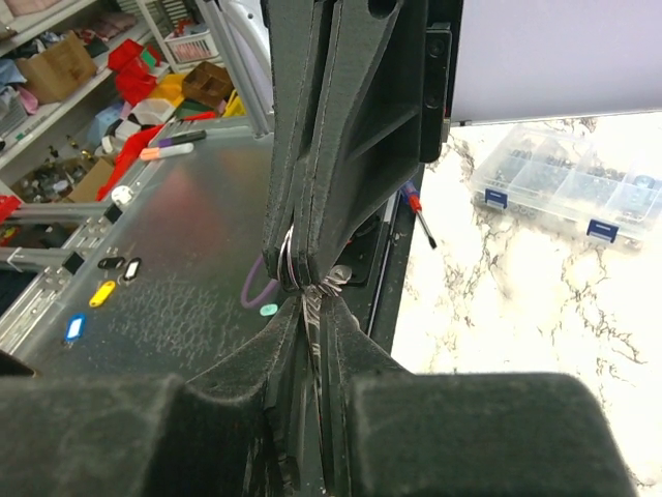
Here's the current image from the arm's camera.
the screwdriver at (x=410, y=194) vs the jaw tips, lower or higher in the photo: higher
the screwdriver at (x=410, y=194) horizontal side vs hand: right
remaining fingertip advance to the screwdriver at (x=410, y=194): 34.3 cm
